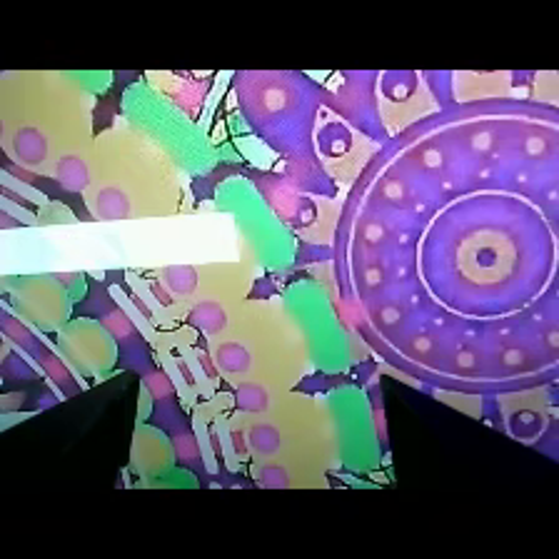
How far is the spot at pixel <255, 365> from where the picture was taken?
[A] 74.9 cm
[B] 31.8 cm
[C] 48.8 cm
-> B
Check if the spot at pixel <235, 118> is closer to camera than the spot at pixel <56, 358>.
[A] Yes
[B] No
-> A
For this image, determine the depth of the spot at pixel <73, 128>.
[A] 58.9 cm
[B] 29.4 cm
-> B
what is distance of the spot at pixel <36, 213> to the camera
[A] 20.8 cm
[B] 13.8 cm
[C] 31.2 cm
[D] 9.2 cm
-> C
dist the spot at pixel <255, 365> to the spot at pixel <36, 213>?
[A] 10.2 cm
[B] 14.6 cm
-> B
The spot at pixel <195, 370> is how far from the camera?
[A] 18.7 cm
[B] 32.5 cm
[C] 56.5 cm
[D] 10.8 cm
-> B
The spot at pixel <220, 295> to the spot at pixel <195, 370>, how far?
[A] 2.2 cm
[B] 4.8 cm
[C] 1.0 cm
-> B
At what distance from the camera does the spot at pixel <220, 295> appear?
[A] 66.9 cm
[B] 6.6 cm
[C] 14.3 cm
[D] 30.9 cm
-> D
